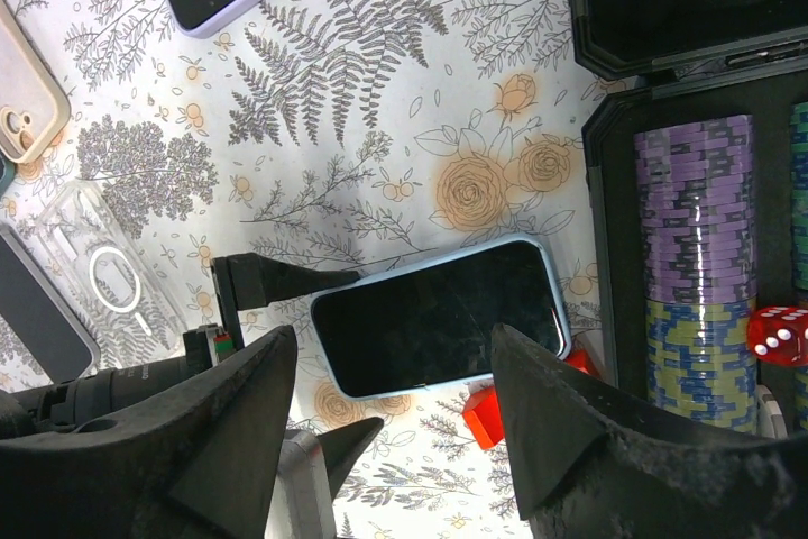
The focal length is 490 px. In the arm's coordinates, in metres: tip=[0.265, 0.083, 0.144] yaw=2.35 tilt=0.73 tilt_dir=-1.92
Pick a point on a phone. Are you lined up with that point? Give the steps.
Phone: pixel (405, 322)
Where the gripper would land if lowered vertically: (479, 257)
Error right in the image ≈ -0.043 m
Error up in the image ≈ -0.042 m
Image right, in the arm's axes = (cos(yaw), sin(yaw)) = (cos(2.35), sin(2.35)) = (-0.703, 0.711)
Image up, in the arm's axes = (-sin(yaw), cos(yaw)) = (-0.711, -0.703)
Move = error right × image right + error up × image up = -0.043 × (-0.703, 0.711) + (-0.042) × (-0.711, -0.703) = (0.060, -0.001) m
Target = tip + move = (0.265, 0.083) + (0.060, -0.001) = (0.325, 0.082) m
Length of the move = √(0.060² + (-0.001)²) = 0.060 m
Lined up (within 0.02 m)? 0.060 ≥ 0.02, so no
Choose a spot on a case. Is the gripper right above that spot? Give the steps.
Case: pixel (11, 92)
Where the gripper would land if lowered vertically: (479, 257)
Error right in the image ≈ -0.368 m
Error up in the image ≈ 0.107 m
Image right, in the arm's axes = (cos(yaw), sin(yaw)) = (cos(2.35), sin(2.35)) = (-0.703, 0.711)
Image up, in the arm's axes = (-sin(yaw), cos(yaw)) = (-0.711, -0.703)
Move = error right × image right + error up × image up = -0.368 × (-0.703, 0.711) + 0.107 × (-0.711, -0.703) = (0.183, -0.337) m
Target = tip + move = (0.265, 0.083) + (0.183, -0.337) = (0.448, -0.254) m
Length of the move = √(0.183² + (-0.337)²) = 0.383 m
Lined up (within 0.02 m)? 0.383 ≥ 0.02, so no
